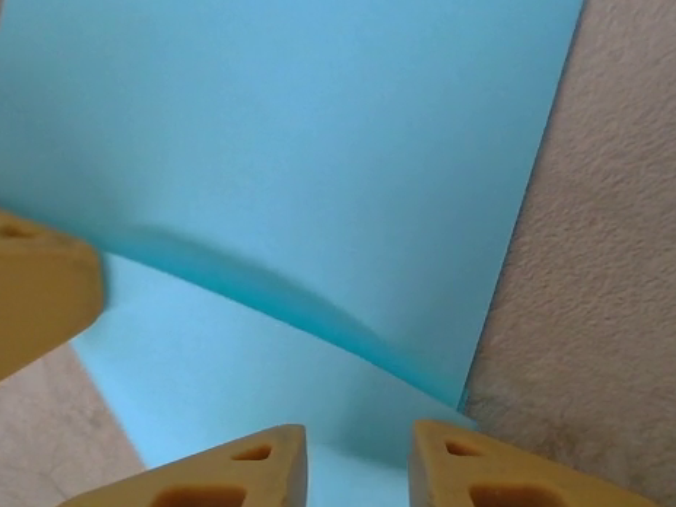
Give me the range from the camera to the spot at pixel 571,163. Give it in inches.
3.2 in.
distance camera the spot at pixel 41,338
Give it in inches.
4.1 in.
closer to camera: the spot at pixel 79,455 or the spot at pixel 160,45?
The spot at pixel 160,45.
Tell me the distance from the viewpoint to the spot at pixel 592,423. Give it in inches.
3.4 in.
